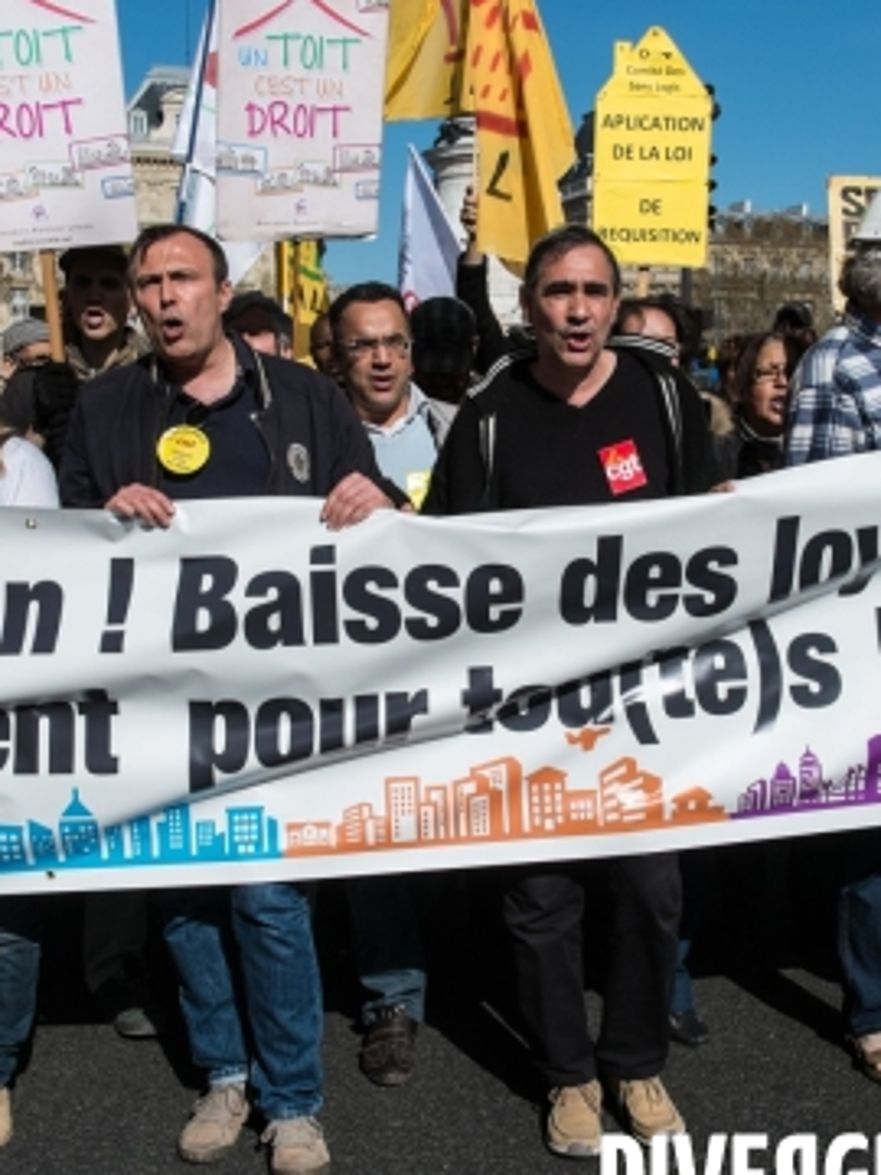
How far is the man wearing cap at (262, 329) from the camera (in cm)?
628.9
